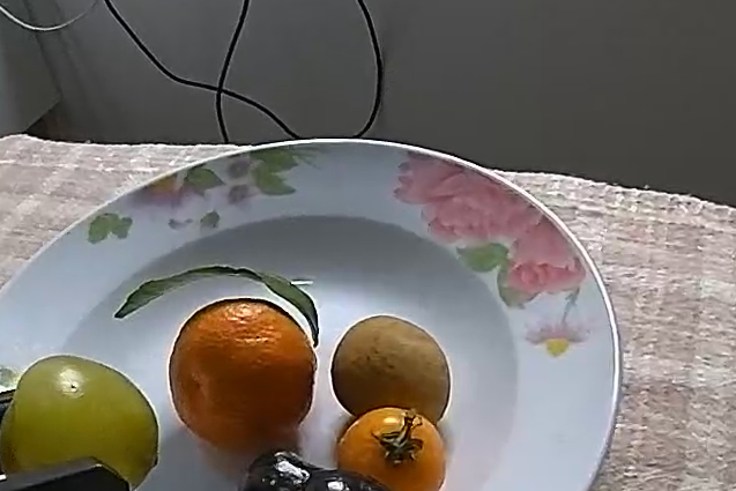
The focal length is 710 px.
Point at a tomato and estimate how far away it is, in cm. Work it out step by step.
Position in the image: (391, 455)
Edge pixels: (350, 423), (443, 481)
Apparent size = √((443 - 350)² + (481 - 423)²) = 110 px
Actual size ≈ 2.3 cm
Distance = focal length · actual size / apparent size = 710 · 2.3 / 110 = 14.8 cm
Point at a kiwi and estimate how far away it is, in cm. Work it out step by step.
Position in the image: (391, 364)
Edge pixels: (331, 362), (449, 372)
Apparent size = √((449 - 331)² + (372 - 362)²) = 118 px
Actual size ≈ 2.8 cm
Distance = focal length · actual size / apparent size = 710 · 2.8 / 118 = 16.8 cm
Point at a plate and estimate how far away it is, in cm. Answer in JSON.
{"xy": [572, 351], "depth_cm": 15.8}
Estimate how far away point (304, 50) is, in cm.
54.5
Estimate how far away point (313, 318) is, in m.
0.209
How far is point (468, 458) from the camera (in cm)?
15.9
